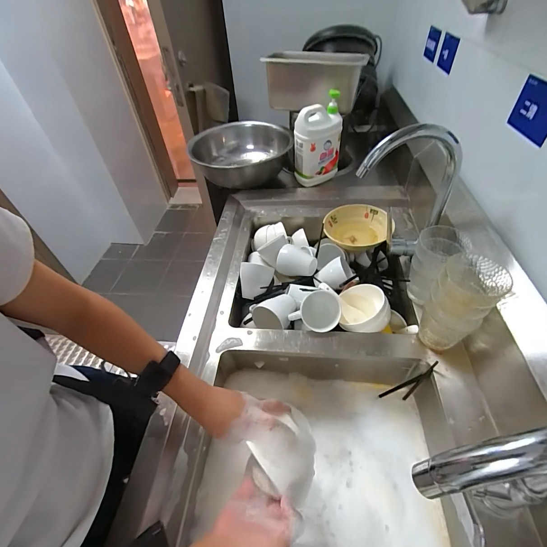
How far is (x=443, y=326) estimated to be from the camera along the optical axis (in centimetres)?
48.2

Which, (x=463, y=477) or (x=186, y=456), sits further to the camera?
(x=186, y=456)

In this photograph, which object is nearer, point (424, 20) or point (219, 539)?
point (219, 539)

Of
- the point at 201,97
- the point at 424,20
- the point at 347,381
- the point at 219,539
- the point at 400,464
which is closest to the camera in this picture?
the point at 219,539

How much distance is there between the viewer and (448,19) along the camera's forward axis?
2.793 ft

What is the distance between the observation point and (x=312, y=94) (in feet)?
2.880

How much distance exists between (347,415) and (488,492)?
0.887 feet

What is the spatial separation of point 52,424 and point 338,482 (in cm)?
46.7

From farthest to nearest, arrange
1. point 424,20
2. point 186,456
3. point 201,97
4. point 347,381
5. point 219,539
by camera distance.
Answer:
point 201,97 → point 424,20 → point 347,381 → point 186,456 → point 219,539

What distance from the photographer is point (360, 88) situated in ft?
3.656

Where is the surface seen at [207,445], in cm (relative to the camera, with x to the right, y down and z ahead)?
(-11.6, 30.2, 51.2)

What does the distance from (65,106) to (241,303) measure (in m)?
1.635

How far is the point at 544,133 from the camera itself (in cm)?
44.5

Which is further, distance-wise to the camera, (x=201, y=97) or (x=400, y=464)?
(x=201, y=97)

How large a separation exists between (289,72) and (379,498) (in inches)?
42.10

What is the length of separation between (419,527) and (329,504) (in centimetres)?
14.7

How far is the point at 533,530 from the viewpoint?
0.377 meters

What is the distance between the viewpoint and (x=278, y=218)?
2.942 ft

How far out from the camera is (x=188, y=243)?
2040 mm

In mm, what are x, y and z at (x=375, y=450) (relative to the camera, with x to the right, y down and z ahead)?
(196, 339, 559)

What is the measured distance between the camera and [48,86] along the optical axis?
146.4 centimetres

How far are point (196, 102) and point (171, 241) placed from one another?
1078 millimetres

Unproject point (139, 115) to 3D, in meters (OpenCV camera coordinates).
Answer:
(-0.931, -1.097, 2.028)
